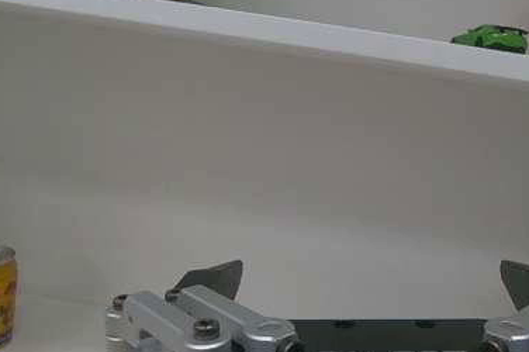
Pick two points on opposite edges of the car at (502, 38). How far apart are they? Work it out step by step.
Real size ≈ 5.1 cm
Edges: (463, 32), (528, 42)
Apparent size = √((528 - 463)² + (42 - 32)²) = 66 px
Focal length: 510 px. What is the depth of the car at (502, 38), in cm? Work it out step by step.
Depth = focal length · real size / apparent size = 510 · 5.1 / 66 = 39.4 cm
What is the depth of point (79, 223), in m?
0.570
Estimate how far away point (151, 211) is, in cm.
56.8
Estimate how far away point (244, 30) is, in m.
0.347
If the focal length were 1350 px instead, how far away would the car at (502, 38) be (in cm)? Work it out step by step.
Depth = focal length · real size / apparent size = 1350 · 5.1 / 66 = 104.3 cm
